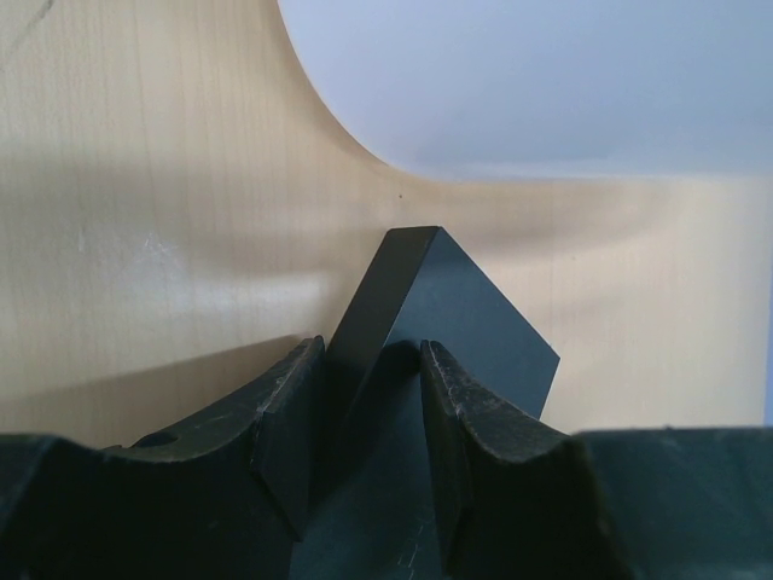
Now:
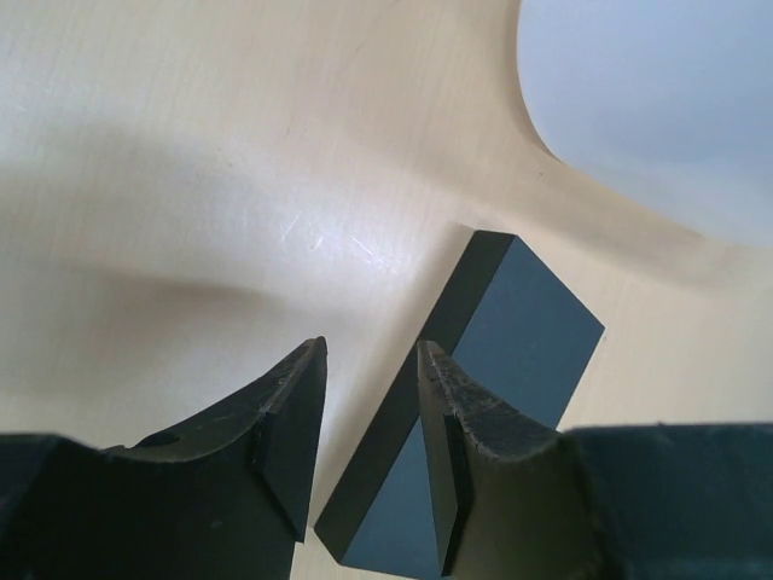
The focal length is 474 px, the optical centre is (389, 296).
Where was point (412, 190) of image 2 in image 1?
[198, 314]
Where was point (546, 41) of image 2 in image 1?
[322, 23]
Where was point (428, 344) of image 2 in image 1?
on the gripper
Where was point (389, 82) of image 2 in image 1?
[79, 173]
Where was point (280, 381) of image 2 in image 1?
on the gripper
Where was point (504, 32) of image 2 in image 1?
[267, 19]
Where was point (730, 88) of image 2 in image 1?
[627, 49]
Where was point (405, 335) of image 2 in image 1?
hidden
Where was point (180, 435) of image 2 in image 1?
on the gripper
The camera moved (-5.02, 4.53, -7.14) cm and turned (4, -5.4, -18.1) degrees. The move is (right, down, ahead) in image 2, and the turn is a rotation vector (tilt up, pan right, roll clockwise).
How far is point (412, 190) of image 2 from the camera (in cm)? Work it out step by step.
Match in image 1: (198, 314)
Lens distortion: small
With the camera's turn undone = (198, 314) rotated by (-4, 5.4, 18.1) degrees = (246, 294)
Parallax in x = 246 - 412 = -166 px
Pixels from centre = 246 - 389 = -143 px
Depth = (focal length * move right - pixels from centre * move ahead) / parallax = (474 * (-5.02) - (-143) * (-7.14)) / (-166) = (-2379.48 - 1021.02) / (-166) = -3400.5 / (-166) = 20.5 cm
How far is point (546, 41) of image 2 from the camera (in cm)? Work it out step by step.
Match in image 1: (322, 23)
Lens distortion: small
With the camera's turn undone = (322, 23) rotated by (-4, 5.4, 18.1) degrees = (448, 65)
Parallax in x = 448 - 546 = -98 px
Pixels from centre = 448 - 389 = 59 px
Depth = (focal length * move right - pixels from centre * move ahead) / parallax = (474 * (-5.02) - 59 * (-7.14)) / (-98) = (-2379.48 - (-421.26)) / (-98) = -1958.22 / (-98) = 20.0 cm
